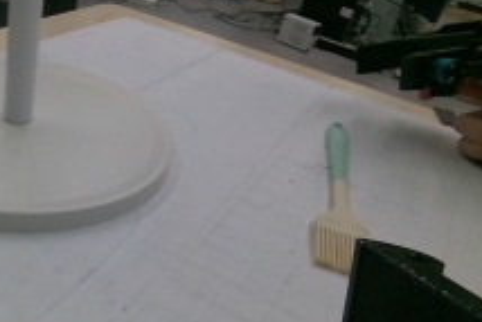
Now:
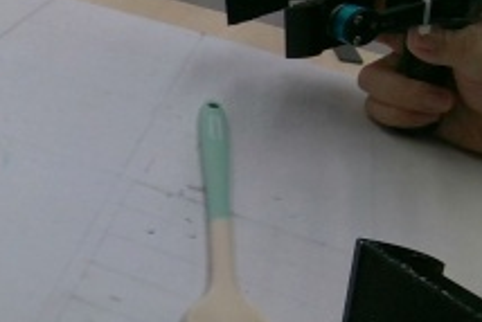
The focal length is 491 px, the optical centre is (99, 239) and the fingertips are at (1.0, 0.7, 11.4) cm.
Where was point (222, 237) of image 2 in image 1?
[341, 189]
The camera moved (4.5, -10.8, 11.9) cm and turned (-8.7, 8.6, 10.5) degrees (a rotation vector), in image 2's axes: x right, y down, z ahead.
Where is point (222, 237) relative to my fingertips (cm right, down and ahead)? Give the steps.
Same point in image 1: (341, 189)
Lens distortion: small
Without the rotation = (341, 189) rotated by (8.7, -8.6, -10.5) degrees = (242, 81)
Shift in y = 81 - 237 = -156 px
Pixels from centre = 81 - 239 = -158 px
Depth = (focal length * move down - pixels from centre * move ahead) / shift = (491 * (-10.8) - (-158) * 11.9) / (-156) = (-5302.8 - (-1880.2)) / (-156) = -3422.6 / (-156) = 21.9 cm
Right of the camera = (x - centre x) * depth / focal length = (222 - 99) * 21.9 / 491 = 5.5 cm
Down from the camera = (y - centre y) * depth / focal length = (237 - 239) * 21.9 / 491 = -0.1 cm
Offset = (right, down, depth) - fingertips = (5.5, -0.1, 21.9) - (1.0, 0.7, 11.4) = (4.5, -0.8, 10.5) cm
Between the fingers? no
